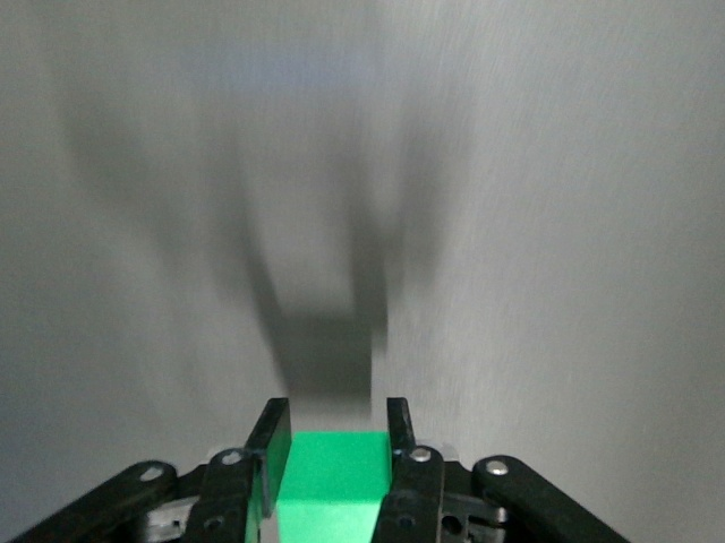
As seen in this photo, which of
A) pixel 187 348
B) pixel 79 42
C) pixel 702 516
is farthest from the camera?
pixel 702 516

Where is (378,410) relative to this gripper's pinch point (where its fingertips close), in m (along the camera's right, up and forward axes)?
(0.016, 0.003, 0.031)

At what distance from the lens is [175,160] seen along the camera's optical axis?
0.523 feet

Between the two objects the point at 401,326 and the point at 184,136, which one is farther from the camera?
the point at 401,326

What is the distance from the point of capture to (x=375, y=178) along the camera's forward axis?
0.159 m

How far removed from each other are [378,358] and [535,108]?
0.368ft

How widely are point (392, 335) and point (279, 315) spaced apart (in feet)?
0.155

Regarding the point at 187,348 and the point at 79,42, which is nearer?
the point at 79,42

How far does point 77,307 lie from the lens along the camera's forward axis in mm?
182

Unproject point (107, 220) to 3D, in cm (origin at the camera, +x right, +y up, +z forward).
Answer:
(-10.0, 2.2, 16.8)

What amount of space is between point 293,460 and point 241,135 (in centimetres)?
11.2

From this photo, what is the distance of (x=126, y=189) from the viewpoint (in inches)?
6.45

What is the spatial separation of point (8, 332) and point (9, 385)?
0.092 ft

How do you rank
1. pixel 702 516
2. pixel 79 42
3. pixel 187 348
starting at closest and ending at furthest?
pixel 79 42
pixel 187 348
pixel 702 516

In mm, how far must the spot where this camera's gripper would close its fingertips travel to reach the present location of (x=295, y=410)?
39

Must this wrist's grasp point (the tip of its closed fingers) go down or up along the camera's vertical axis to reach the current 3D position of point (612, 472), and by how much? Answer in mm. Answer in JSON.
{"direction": "down", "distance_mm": 29}

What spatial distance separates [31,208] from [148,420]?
0.337ft

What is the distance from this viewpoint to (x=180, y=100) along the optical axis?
152 millimetres

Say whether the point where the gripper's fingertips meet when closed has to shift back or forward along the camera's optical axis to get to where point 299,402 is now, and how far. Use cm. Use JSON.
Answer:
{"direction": "forward", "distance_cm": 3.1}

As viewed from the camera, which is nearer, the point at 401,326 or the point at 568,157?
the point at 568,157

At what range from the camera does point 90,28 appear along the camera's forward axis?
14.5 cm

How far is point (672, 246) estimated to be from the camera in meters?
0.164

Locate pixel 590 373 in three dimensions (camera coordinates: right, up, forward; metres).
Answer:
(0.095, -0.041, 0.185)

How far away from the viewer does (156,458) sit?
209 millimetres

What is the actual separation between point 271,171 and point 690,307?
17.1cm

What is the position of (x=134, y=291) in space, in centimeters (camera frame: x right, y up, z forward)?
(-9.5, -0.6, 17.8)

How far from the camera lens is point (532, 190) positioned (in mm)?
159
